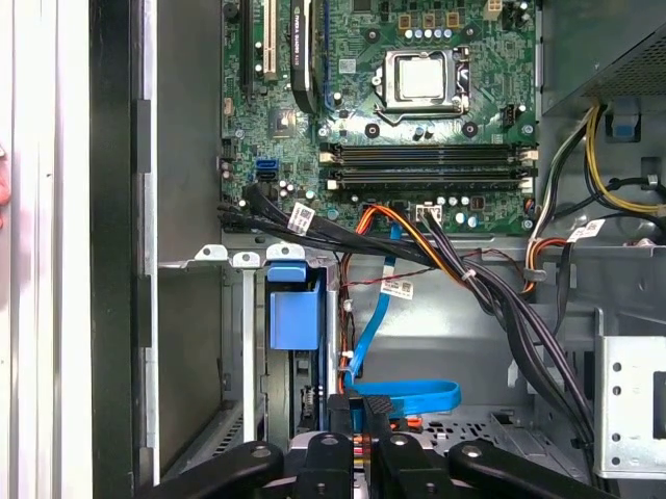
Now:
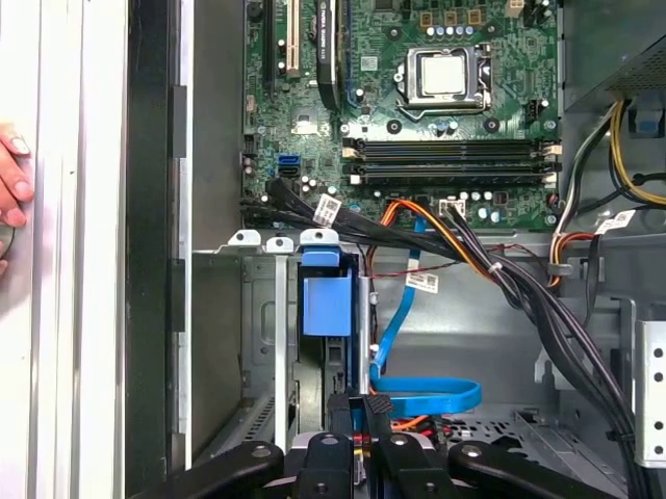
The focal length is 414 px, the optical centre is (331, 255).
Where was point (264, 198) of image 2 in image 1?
[242, 202]
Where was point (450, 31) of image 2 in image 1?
[428, 34]
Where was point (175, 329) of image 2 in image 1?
[141, 344]
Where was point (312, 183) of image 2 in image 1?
[290, 188]
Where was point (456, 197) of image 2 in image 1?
[433, 202]
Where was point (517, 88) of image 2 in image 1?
[495, 92]
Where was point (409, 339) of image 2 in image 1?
[387, 342]
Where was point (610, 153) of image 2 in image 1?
[585, 159]
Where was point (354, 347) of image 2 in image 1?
[324, 358]
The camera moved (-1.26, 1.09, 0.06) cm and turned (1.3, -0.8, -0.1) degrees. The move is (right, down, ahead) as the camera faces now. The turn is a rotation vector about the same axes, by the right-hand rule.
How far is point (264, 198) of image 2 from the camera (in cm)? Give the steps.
In image 1: (242, 202)
Lens distortion: small
Corrected for the turn = (242, 202) rotated by (-1.3, 0.8, 0.1) degrees = (248, 212)
Disparity in x = 248 − 264 = -16 px
Pixels from centre = 248 − 331 = -83 px
Depth = (focal length × move right − pixels from centre × move ahead) ÷ disparity = (414 × (-1.26) − (-83) × 0.06) ÷ (-16) = (-521.64 − (-4.98)) ÷ (-16) = -516.66 ÷ (-16) = 32.3 cm
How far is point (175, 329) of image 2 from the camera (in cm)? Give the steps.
In image 1: (141, 344)
Lens distortion: small
Corrected for the turn = (141, 344) rotated by (-1.3, 0.8, 0.1) degrees = (147, 353)
Disparity in x = 147 − 175 = -28 px
Pixels from centre = 147 − 331 = -184 px
Depth = (focal length × move right − pixels from centre × move ahead) ÷ disparity = (414 × (-1.26) − (-184) × 0.06) ÷ (-28) = (-521.64 − (-11.04)) ÷ (-28) = -510.6 ÷ (-28) = 18.2 cm
